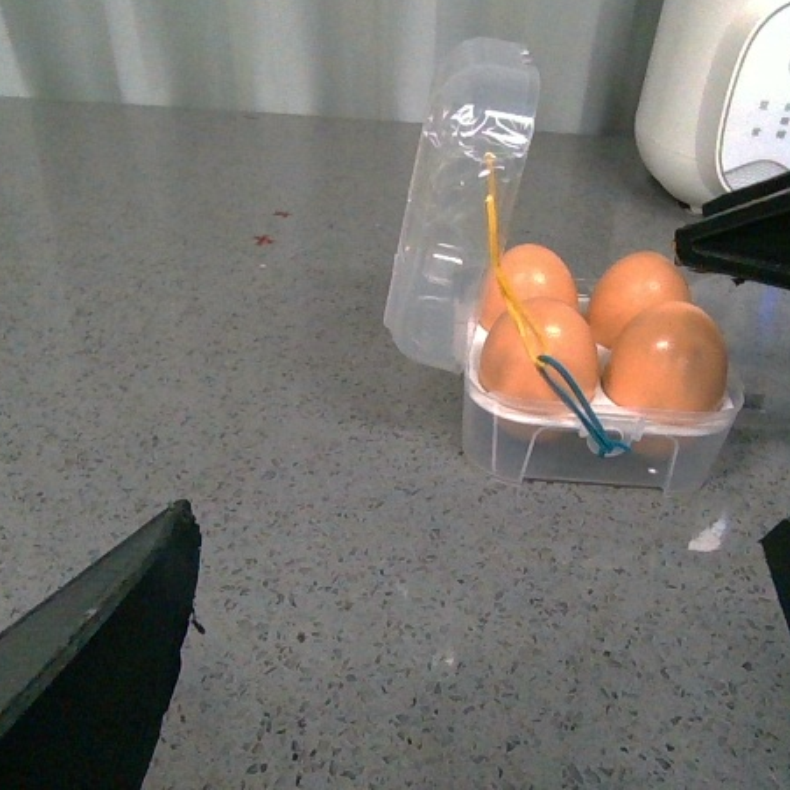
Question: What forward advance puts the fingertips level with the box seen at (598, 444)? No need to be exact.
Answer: 112 millimeters

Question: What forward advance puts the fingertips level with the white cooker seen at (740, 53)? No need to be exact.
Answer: 395 millimeters

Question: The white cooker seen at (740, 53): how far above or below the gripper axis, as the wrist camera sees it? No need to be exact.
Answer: up by 30 millimeters

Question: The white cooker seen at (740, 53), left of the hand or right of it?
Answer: right

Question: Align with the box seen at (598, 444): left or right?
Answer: right

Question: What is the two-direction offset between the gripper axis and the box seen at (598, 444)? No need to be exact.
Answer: right by 50 millimeters, down by 64 millimeters

